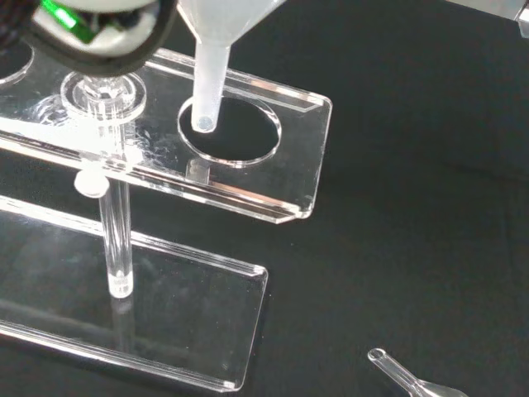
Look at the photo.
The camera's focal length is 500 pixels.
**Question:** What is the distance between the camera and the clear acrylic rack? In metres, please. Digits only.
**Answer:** 0.363

